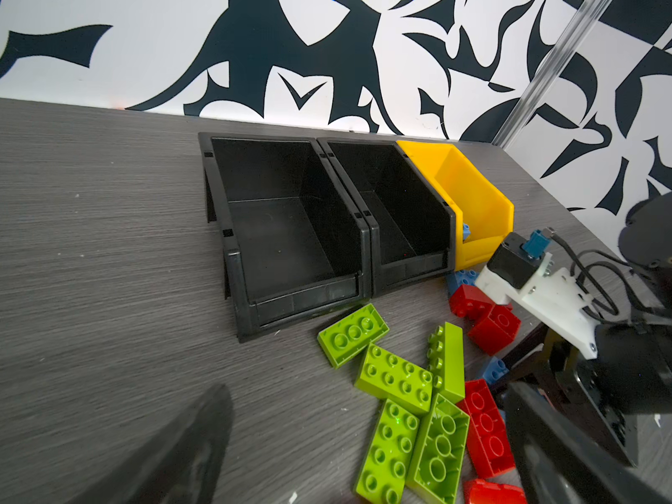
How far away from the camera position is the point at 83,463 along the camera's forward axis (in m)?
0.19

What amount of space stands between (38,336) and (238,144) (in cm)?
20.9

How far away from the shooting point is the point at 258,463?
0.673 ft

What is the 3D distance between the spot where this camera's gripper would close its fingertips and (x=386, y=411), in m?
0.16

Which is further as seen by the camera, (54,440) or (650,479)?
(650,479)

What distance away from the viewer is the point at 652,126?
1.603ft

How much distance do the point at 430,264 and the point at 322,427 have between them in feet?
0.59

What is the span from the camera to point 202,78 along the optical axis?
44.5 centimetres

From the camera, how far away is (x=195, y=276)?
0.919 ft

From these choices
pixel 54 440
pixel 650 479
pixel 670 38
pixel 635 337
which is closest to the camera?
pixel 635 337

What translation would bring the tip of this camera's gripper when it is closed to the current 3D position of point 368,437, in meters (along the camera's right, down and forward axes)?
(0.019, 0.091, 0.134)

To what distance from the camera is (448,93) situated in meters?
0.60

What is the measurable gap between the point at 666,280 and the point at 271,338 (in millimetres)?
268

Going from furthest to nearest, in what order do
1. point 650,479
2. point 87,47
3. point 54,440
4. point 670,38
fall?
point 670,38, point 87,47, point 650,479, point 54,440

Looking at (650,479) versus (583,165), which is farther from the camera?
(583,165)

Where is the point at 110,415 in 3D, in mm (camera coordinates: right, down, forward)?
(-147, 100, 206)

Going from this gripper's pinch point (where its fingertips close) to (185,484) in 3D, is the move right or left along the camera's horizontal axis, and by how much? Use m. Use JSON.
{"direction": "left", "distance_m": 0.050}

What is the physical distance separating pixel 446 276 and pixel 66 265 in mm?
378

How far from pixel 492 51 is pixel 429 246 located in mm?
501

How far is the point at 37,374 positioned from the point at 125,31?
0.39 metres

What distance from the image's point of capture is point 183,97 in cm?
45.5

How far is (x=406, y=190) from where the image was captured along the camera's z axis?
1.188ft

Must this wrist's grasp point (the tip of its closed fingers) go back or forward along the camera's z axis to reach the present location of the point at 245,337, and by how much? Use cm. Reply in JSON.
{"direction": "forward", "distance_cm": 12.8}

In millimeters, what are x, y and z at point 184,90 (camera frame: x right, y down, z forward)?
(-231, -232, 449)

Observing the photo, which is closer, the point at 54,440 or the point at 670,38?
the point at 54,440

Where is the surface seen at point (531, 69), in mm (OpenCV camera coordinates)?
(471, -411, 617)

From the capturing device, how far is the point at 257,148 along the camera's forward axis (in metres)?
0.31
